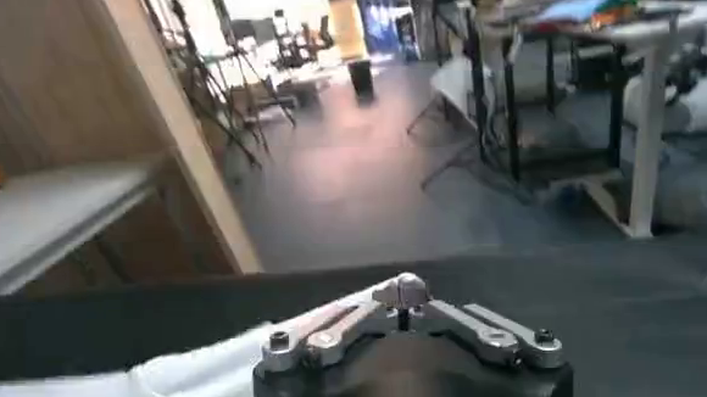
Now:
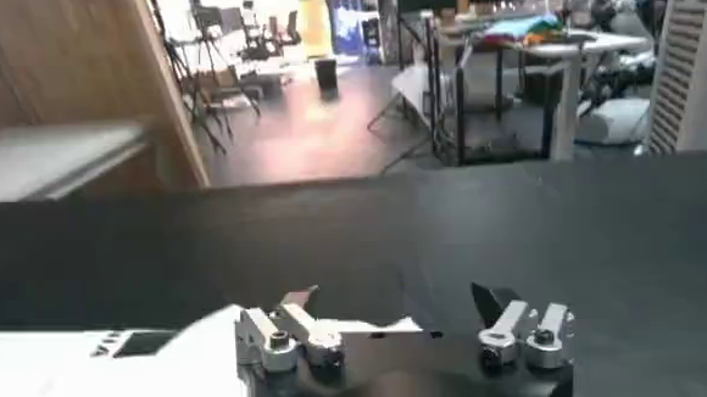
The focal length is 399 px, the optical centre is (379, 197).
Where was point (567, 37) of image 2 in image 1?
[645, 13]
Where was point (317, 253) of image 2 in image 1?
out of view
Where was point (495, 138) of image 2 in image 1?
[550, 135]
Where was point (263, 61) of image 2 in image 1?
[298, 68]
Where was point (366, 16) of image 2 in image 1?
[398, 12]
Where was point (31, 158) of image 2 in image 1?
[17, 222]
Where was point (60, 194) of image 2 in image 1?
[37, 271]
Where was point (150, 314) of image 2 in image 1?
out of view
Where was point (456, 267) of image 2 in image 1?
out of view
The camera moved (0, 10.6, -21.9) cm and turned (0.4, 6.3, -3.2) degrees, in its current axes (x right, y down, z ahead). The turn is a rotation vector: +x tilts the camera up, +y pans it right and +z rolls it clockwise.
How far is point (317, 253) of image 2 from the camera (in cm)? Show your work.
In image 1: out of view, so can't triangulate
Depth ≈ 43.9 cm
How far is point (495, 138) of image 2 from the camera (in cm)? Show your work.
In image 1: (550, 135)
Lens distortion: small
Without the rotation = (550, 135) rotated by (-0.4, -6.3, 3.2) degrees = (503, 148)
Disparity in y = 148 − 138 = 10 px
Pixels from centre = 148 − 197 = -49 px
Depth = (focal length × move down − pixels from centre × move ahead) ÷ disparity = (399 × 10.6 − (-49) × (-21.9)) ÷ 10 = (4229.4 − 1073.1) ÷ 10 = 3156.3 ÷ 10 = 315.6 cm
